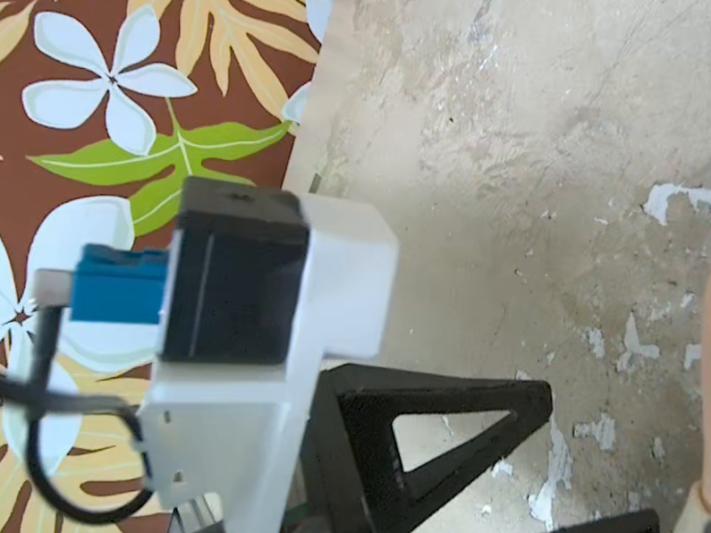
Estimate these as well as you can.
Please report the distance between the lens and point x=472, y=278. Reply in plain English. About 34.6 centimeters.
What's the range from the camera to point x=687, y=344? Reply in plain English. Approximately 21.0 centimeters.
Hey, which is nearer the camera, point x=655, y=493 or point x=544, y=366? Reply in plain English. Point x=655, y=493.
